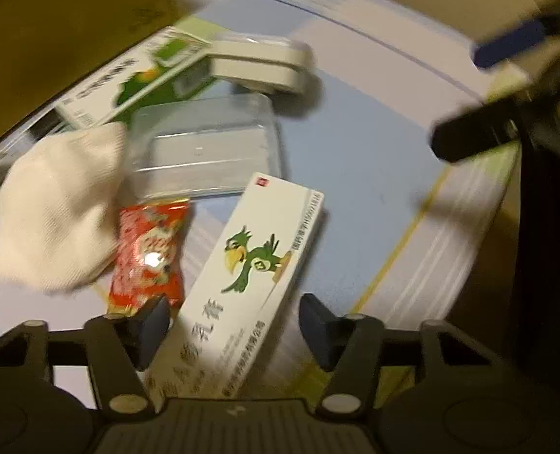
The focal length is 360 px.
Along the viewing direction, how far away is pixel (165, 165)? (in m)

around 0.227 metres

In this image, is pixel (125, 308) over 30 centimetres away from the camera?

no

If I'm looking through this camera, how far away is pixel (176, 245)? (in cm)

around 19.1 centimetres

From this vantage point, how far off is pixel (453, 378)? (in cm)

around 6.6 centimetres

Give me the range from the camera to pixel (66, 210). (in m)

around 0.170 metres

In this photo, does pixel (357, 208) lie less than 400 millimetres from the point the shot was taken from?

yes

